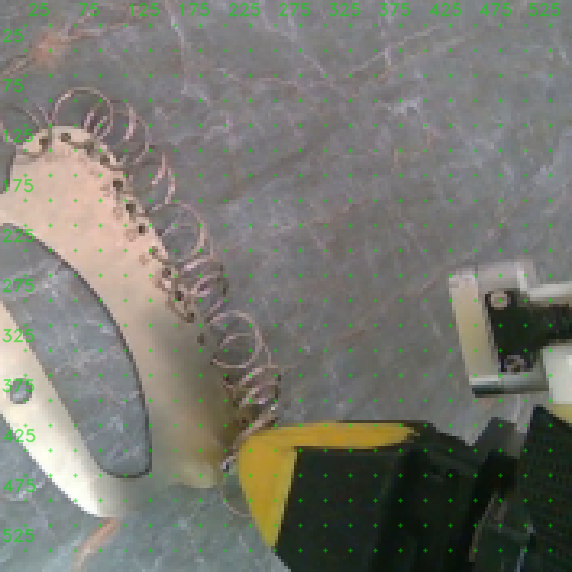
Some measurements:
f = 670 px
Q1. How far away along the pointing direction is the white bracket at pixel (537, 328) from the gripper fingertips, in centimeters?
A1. 8.2

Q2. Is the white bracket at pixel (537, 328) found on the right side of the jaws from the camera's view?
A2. Yes

